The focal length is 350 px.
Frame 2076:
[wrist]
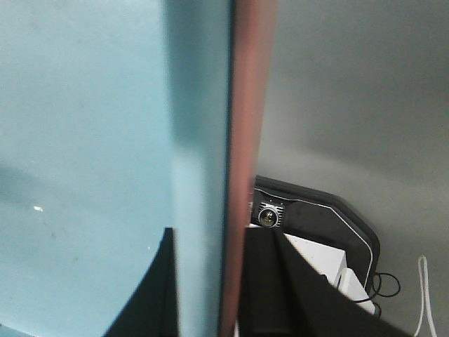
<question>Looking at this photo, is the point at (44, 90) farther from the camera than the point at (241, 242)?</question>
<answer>Yes.</answer>
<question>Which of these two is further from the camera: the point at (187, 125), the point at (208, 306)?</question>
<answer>The point at (187, 125).</answer>
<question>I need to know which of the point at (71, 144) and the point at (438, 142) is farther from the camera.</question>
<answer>The point at (438, 142).</answer>
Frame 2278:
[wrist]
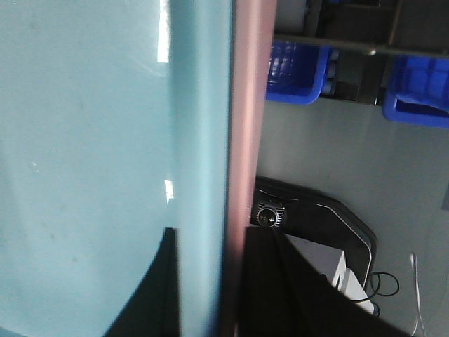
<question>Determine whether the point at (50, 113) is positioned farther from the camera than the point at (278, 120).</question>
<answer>No.</answer>
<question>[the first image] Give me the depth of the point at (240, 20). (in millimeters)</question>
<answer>~86 mm.</answer>
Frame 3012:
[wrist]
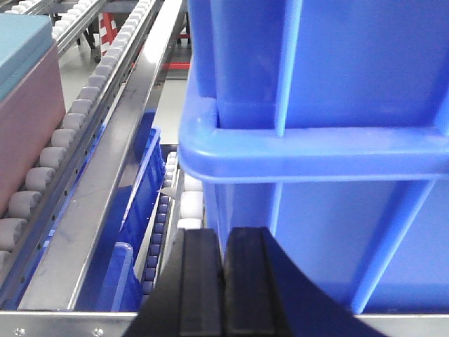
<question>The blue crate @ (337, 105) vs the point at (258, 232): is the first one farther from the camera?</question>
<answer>Yes.</answer>
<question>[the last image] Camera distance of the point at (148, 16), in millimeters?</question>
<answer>~794 mm.</answer>
